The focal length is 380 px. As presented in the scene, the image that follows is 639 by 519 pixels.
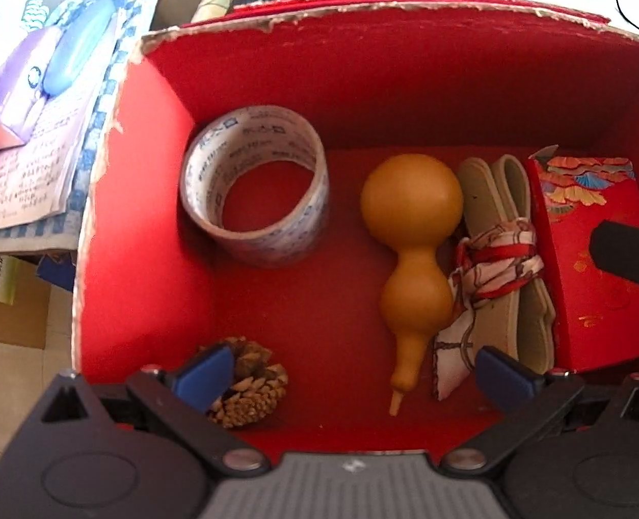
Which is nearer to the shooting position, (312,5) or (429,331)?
(312,5)

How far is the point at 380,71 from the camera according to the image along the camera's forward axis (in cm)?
17.5

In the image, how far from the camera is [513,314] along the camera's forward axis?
0.171 metres

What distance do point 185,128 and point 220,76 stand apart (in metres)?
0.041

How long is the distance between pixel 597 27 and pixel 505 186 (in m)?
0.104

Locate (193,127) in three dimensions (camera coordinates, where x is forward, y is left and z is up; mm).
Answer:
(213, 78, 80)

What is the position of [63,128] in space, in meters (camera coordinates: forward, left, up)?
(0.328, 0.284, 0.140)

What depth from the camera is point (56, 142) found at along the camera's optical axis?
323 mm

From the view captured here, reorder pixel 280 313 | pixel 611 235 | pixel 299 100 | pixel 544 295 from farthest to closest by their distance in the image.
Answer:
pixel 280 313, pixel 299 100, pixel 544 295, pixel 611 235

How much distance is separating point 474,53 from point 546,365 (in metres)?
0.166

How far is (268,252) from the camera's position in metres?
0.205

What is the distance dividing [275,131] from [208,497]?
0.676 feet

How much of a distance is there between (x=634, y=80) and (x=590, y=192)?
79 millimetres

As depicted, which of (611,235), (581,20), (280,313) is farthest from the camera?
(280,313)

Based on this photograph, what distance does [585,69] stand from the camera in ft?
0.493

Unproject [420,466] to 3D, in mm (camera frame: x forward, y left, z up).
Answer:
(57, -17, -36)

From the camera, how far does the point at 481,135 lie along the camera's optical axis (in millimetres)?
228

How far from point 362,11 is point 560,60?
10.8 cm

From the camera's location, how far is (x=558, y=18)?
122 millimetres

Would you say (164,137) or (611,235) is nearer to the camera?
(611,235)

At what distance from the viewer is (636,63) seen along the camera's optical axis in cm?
13.4

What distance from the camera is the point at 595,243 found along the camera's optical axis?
0.108 metres

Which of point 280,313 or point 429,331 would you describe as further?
point 280,313
